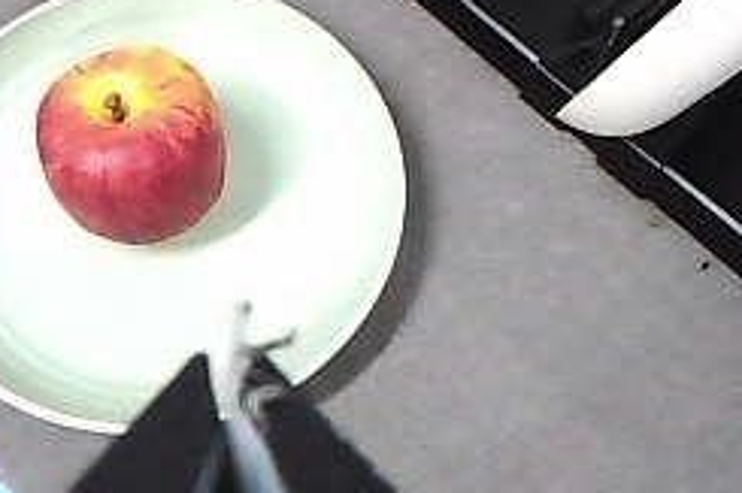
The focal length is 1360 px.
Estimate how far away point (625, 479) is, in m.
0.496
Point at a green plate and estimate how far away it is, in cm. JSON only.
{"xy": [71, 325], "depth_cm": 52.7}
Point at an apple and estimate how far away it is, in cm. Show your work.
Location: (131, 122)
Opposite edges: (102, 52), (163, 236)
Span in the image = sqrt((163 - 102)^2 + (236 - 52)^2) = 194 px
True span: about 7.3 cm
Distance from the camera = focal length * true span / span in the image = 1360 * 7.3 / 194 = 51.2 cm
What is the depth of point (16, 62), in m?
0.575
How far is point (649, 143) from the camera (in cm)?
52.5
